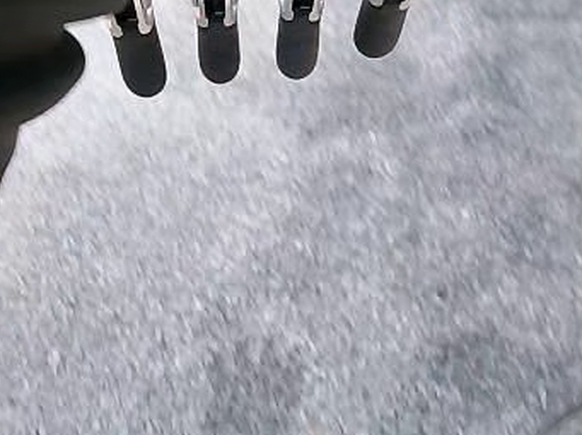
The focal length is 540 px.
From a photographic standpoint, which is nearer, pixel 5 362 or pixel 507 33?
pixel 5 362

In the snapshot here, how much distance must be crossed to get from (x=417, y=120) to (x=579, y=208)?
192mm

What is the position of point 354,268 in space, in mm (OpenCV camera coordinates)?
(61, 52, 551)

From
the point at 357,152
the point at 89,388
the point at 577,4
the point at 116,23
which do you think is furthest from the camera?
the point at 577,4

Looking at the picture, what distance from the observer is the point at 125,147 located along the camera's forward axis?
1.916 feet

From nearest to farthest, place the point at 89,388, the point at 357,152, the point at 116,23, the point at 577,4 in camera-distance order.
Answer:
the point at 116,23 → the point at 89,388 → the point at 357,152 → the point at 577,4

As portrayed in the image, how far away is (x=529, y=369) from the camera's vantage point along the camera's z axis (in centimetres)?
53.3

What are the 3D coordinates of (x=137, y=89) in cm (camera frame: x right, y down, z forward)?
(-5.4, -4.4, 18.1)

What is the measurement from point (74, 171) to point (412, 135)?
0.378 metres

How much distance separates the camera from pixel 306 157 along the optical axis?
1.960 feet

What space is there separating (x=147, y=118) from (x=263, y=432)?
0.351 metres

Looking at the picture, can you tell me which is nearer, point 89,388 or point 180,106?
point 89,388

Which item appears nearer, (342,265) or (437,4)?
(342,265)

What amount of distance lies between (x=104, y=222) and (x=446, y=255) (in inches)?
13.83

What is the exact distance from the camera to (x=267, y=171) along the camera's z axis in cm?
58.7

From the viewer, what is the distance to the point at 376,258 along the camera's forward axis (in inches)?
21.96

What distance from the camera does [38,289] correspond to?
51.6 centimetres

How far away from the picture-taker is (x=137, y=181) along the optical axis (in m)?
0.569

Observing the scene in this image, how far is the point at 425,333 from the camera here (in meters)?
0.533

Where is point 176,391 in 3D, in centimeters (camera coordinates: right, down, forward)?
(-10.5, 15.8, 49.1)

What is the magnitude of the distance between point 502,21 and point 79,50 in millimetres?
743

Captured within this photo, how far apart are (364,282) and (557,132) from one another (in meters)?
0.298

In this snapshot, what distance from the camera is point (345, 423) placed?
19.49 inches
